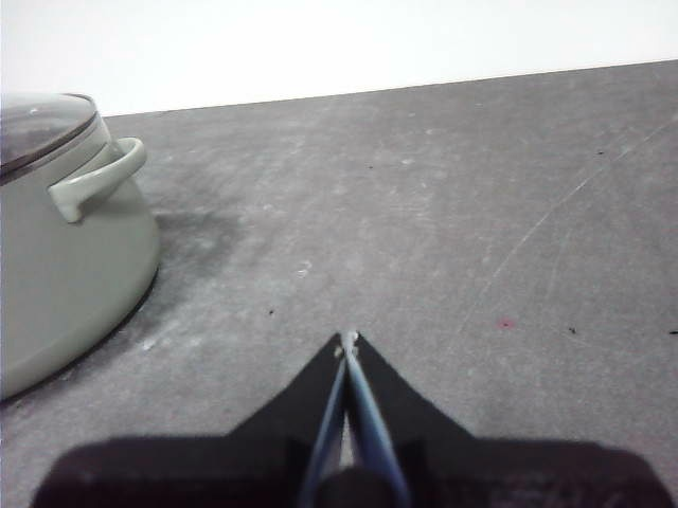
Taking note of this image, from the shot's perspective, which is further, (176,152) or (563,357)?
(176,152)

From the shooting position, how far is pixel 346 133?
24.34 inches

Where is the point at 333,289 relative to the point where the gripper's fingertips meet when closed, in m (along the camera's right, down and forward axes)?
(-0.010, 0.001, 0.217)

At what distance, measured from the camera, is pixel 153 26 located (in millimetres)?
787

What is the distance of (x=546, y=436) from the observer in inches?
9.04

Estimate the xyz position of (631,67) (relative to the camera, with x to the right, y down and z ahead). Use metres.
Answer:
(0.387, -0.252, 0.651)

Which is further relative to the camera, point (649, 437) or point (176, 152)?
point (176, 152)

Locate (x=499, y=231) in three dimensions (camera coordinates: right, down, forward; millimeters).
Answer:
(120, -17, 377)

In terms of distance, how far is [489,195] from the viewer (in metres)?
0.426

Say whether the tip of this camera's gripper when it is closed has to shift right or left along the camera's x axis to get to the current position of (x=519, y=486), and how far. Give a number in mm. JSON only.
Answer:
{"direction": "right", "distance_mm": 19}

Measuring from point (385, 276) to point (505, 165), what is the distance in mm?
201

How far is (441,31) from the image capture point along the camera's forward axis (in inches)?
27.37

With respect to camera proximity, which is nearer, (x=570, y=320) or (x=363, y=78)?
(x=570, y=320)

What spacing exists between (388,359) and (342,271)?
99mm

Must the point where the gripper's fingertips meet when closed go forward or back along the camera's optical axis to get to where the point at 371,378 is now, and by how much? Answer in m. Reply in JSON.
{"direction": "back", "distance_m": 0.034}

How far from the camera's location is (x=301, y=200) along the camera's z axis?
481 millimetres

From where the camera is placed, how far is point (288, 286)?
0.364 m

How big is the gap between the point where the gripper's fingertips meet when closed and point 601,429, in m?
0.164

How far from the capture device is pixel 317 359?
0.108 m

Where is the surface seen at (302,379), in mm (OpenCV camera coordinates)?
(-9, 27, 100)

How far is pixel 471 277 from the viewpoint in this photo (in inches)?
13.21

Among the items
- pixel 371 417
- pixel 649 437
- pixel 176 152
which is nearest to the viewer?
pixel 371 417

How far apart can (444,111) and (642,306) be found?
403 millimetres

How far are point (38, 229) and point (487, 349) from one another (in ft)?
0.874

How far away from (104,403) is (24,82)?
87.3cm

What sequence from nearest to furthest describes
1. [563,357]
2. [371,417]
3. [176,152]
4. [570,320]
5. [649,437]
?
[371,417] → [649,437] → [563,357] → [570,320] → [176,152]

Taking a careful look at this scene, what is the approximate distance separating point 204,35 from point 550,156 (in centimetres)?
58.6
